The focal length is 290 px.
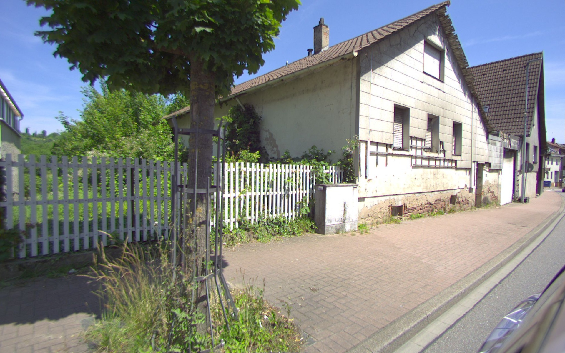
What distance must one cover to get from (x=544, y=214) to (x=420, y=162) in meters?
6.57

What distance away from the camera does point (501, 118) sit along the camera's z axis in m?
19.3

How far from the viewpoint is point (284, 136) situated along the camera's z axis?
360 inches

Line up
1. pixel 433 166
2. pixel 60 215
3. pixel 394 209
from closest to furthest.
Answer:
pixel 60 215 < pixel 394 209 < pixel 433 166

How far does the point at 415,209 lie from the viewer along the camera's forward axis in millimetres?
9155

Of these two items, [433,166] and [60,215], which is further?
[433,166]

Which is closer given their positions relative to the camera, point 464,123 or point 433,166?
point 433,166

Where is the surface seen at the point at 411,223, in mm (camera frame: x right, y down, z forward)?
(3580, 1318, 7888)

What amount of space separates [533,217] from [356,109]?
337 inches

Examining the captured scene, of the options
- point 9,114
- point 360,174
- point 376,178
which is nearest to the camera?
point 360,174

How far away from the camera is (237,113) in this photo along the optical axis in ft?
32.8

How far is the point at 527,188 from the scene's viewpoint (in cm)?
1923

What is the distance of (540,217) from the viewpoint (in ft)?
33.8

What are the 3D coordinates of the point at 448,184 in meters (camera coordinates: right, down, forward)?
(6.18, 0.40, 10.60)

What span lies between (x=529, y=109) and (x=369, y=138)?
17867 mm

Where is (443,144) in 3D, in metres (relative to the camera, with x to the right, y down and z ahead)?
(5.77, -0.97, 10.23)

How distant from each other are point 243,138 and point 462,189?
8.74 meters

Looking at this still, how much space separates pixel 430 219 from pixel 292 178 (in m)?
5.28

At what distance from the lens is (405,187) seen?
28.2ft

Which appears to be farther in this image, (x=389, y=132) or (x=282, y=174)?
(x=389, y=132)

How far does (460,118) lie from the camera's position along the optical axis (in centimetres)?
1108

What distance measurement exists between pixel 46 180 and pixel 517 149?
22220mm

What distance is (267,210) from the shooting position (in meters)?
5.80
